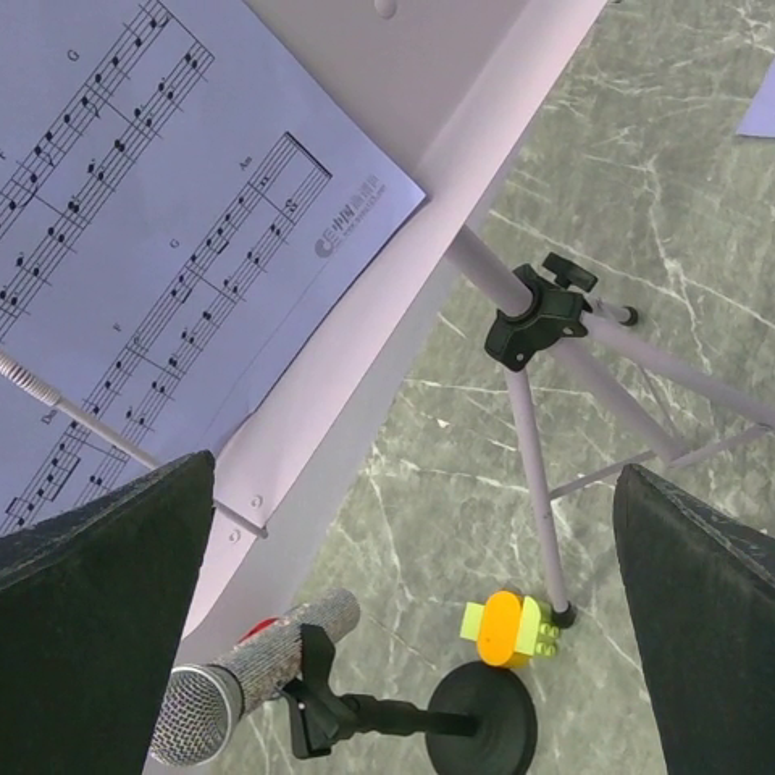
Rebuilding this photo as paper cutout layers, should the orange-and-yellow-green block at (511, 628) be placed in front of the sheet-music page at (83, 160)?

no

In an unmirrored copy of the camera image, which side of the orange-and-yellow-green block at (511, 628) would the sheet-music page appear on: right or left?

left

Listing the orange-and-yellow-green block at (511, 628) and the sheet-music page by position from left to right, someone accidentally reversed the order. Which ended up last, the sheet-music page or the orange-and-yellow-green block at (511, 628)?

the sheet-music page

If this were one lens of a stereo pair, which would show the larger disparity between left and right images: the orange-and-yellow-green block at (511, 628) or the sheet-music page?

the sheet-music page

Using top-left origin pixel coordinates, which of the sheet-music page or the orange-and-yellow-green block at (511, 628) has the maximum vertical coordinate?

the orange-and-yellow-green block

